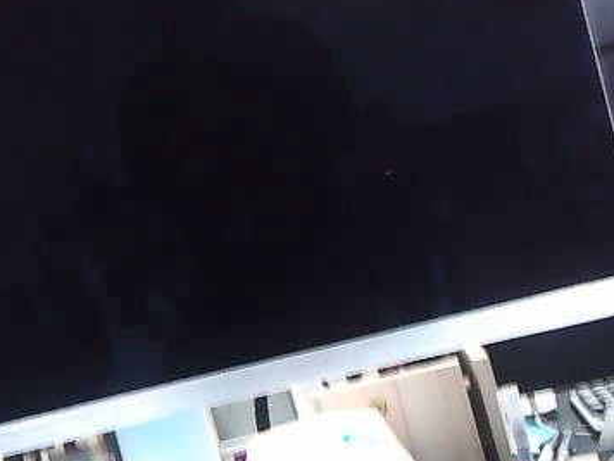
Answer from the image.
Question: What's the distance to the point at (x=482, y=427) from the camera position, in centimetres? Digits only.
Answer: 60.7

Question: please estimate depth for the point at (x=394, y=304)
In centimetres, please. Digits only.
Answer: 45.6

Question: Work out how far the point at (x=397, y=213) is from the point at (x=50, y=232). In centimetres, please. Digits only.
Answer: 21.4

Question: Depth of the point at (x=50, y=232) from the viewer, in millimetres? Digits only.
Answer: 482

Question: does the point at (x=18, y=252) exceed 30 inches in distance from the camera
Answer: No

